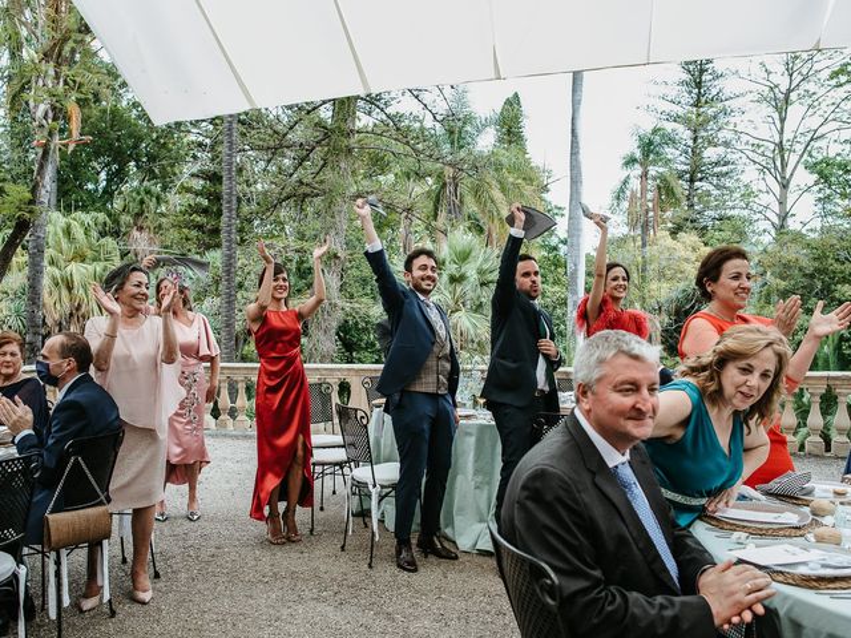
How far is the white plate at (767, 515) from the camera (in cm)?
238.3
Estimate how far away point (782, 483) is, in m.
2.779
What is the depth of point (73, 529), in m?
3.449
